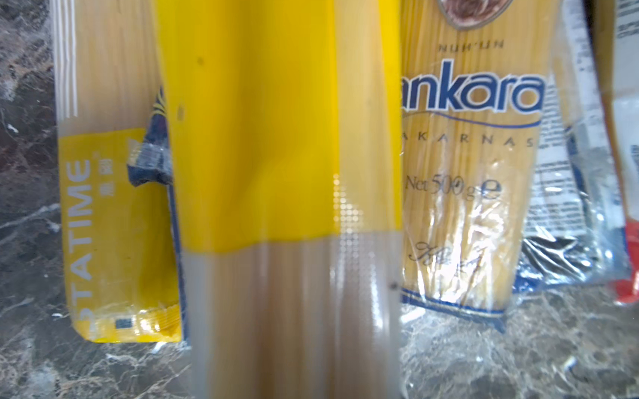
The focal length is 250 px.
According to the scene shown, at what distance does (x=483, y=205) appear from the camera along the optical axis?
0.132 meters

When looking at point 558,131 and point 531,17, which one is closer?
point 531,17

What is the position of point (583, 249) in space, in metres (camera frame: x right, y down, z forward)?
(0.137, 0.024, 0.143)

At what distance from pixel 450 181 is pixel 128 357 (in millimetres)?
241

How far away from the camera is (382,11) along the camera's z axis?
0.234 ft

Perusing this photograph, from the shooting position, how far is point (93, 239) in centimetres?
14.6

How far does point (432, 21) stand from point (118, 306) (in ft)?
0.756

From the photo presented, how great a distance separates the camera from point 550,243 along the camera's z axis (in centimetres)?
14.4

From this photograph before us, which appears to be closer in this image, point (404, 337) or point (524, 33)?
point (524, 33)

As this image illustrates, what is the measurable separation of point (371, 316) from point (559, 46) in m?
0.168

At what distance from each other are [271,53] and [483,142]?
0.375 feet

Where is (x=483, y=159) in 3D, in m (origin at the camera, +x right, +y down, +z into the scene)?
(0.081, -0.019, 0.130)

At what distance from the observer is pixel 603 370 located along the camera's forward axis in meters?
0.181

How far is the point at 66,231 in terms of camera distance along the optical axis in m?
0.148

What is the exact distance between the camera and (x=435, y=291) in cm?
14.6

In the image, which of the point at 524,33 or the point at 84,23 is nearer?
the point at 524,33

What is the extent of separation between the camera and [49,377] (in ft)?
0.600

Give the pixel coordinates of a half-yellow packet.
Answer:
[282,120]
